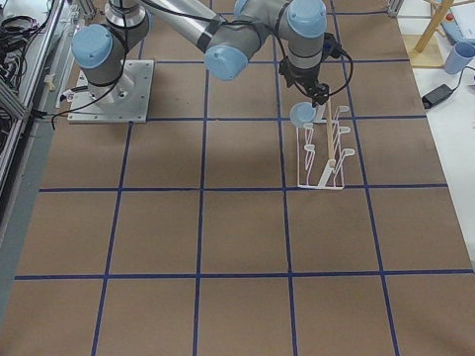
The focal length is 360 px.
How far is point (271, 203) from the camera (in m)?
1.038
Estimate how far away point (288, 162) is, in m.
1.102
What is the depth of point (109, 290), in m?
0.928
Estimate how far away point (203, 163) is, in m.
1.102
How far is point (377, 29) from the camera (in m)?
1.372
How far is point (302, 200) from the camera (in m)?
1.043
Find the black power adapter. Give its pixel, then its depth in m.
(435, 96), 1.285 m
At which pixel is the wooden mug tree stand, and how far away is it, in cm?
(428, 48), 139.9 cm
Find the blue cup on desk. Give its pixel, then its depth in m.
(462, 53), 1.298 m
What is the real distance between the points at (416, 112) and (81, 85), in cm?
110.9
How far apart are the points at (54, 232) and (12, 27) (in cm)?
185.5
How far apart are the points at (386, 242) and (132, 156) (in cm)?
76.9
